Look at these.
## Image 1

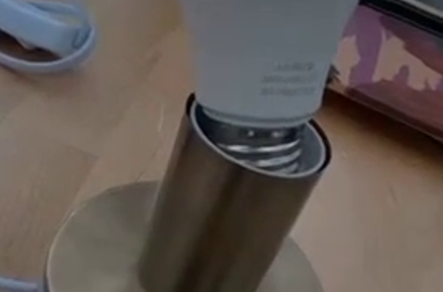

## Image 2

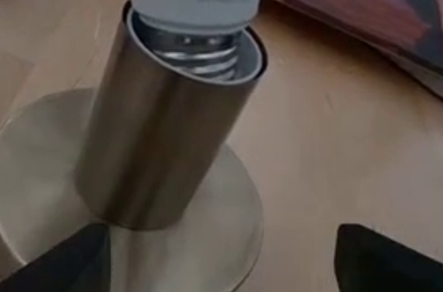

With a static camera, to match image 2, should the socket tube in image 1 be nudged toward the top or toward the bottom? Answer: toward the top
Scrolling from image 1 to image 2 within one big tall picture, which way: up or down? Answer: down
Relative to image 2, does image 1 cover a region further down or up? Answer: up
